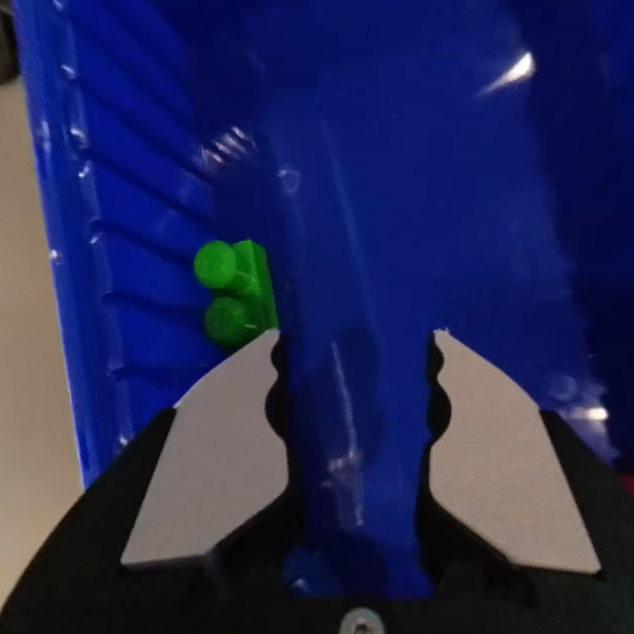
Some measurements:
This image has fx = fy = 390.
- the blue block near (346, 400) camera distance: 22.5cm.
- the point at (1, 457) to the blue bin near (134, 199) straight line: 23.7cm.
- depth at the green block near (235, 289): 23.1cm.
